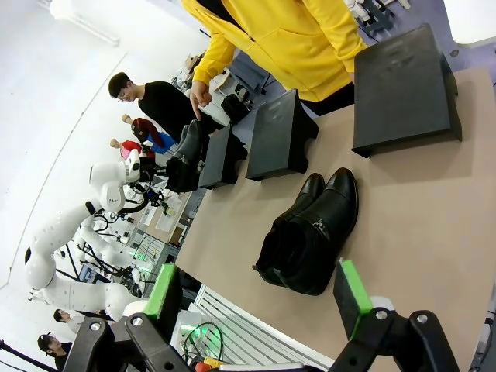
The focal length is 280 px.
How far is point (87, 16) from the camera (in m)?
3.847
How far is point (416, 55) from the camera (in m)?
0.426
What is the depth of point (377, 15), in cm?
190.2
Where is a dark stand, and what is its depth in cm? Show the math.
Position in the image: (226, 151)
Edges: (218, 186), (232, 133)
Size in the image = sqrt((232 - 218)^2 + (186 - 133)^2) = 55 px
Actual size: about 22.2 cm
Depth = focal length * actual size / size in the image = 280 * 22.2 / 55 = 113.0 cm
